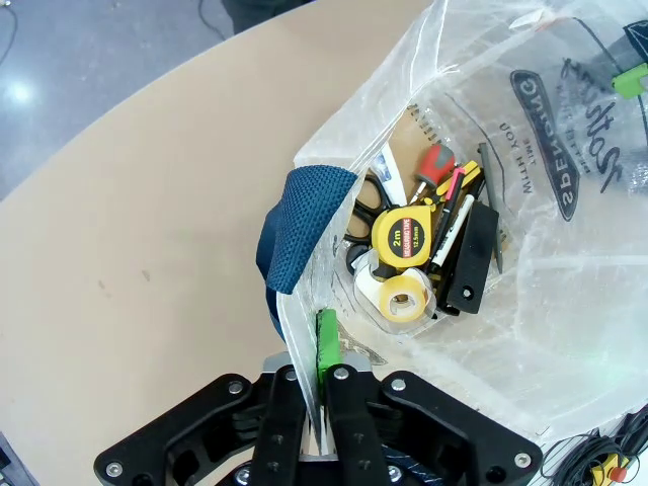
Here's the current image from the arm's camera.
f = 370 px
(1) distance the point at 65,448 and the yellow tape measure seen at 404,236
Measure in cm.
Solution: Estimated: 48.7 centimetres.
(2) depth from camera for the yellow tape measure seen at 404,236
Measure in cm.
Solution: About 31.5 centimetres from the camera.
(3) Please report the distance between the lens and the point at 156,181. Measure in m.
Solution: 0.376 metres, roughly.
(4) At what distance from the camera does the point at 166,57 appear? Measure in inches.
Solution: I'd estimate 48.2 inches.
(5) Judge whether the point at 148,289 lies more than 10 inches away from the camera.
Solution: Yes
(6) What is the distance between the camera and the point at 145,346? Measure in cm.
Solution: Approximately 37.2 centimetres.
